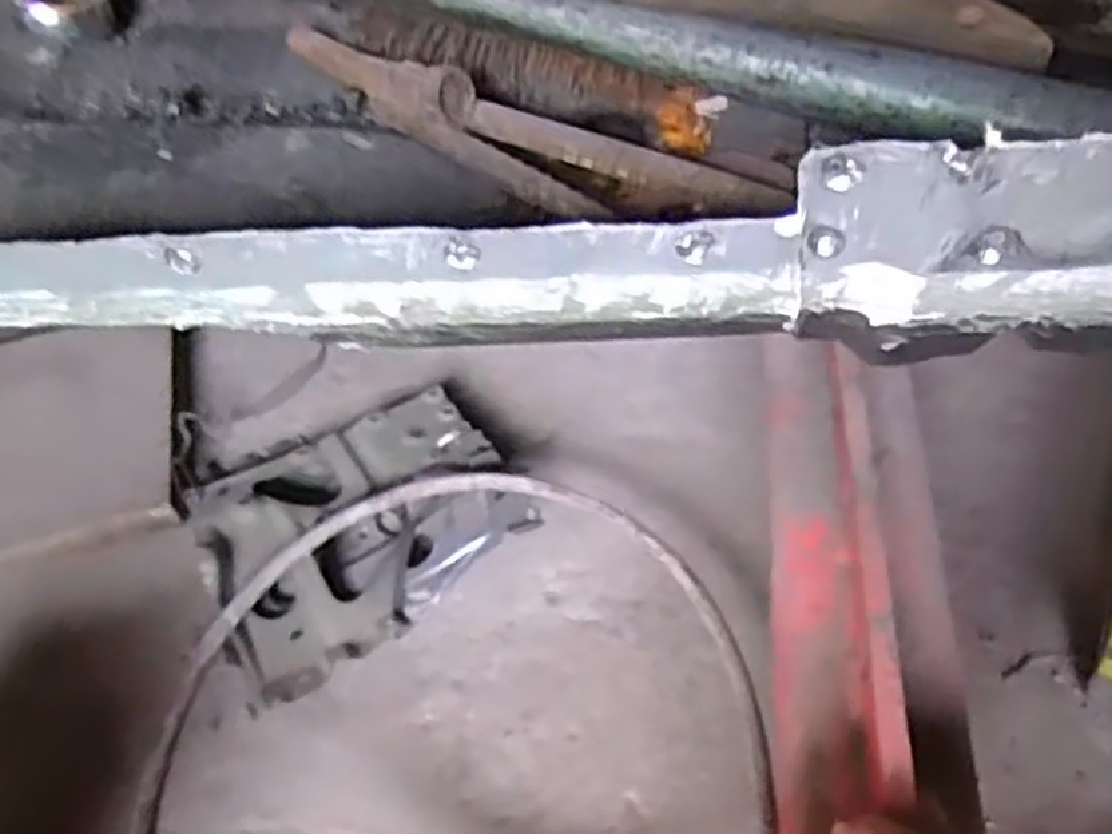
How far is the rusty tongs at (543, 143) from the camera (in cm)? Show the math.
Endpoints: (288, 49), (790, 209)
Physical size ≈ 17.1 cm
Apparent size = √((790 − 288)² + (209 − 49)²) = 527 px
Focal length ≈ 1020 px
Distance = focal length × physical size ÷ apparent size = 1020 × 17.1 ÷ 527 = 33.1 cm
